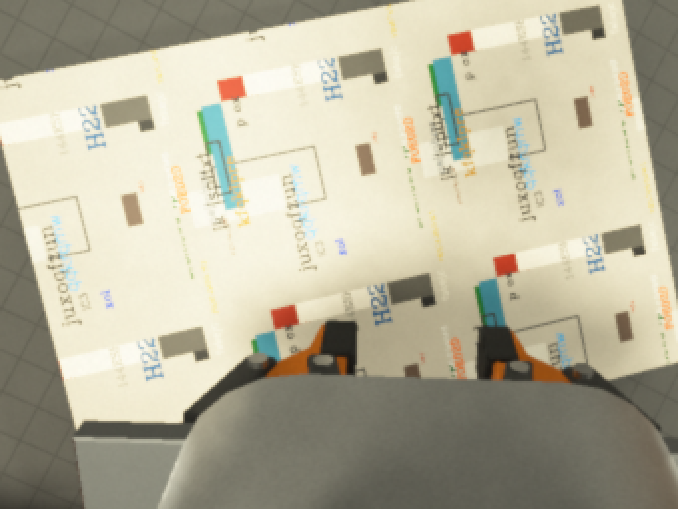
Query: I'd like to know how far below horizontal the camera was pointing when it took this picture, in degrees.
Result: 83°
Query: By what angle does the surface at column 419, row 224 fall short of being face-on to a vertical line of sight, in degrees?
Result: 0°
